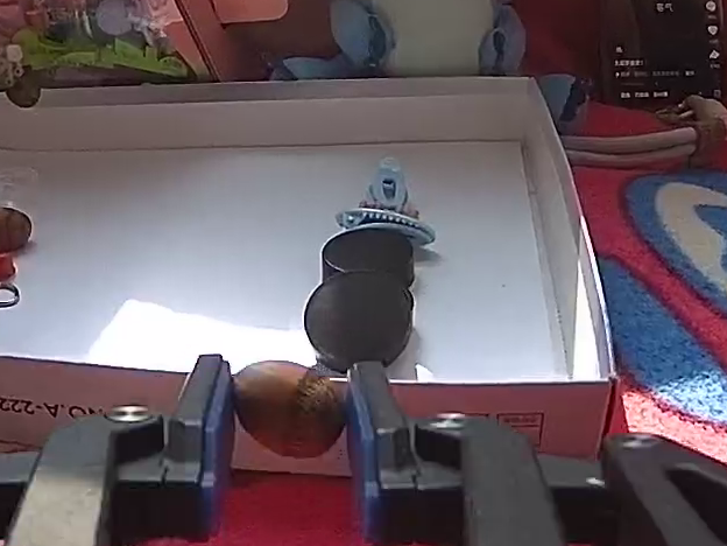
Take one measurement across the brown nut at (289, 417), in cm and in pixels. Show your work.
True size ≈ 1.5 cm
Opposite edges: (289, 362), (289, 457)
Apparent size = 457 − 362 = 95 px
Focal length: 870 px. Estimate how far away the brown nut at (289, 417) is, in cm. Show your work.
Distance = focal length × true size ÷ apparent size = 870 × 1.5 ÷ 95 = 13.7 cm
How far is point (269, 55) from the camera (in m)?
0.42
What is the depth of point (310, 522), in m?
0.21
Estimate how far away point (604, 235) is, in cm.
31.9
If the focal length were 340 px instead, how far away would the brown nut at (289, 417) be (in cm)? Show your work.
Distance = focal length × true size ÷ apparent size = 340 × 1.5 ÷ 95 = 5.4 cm
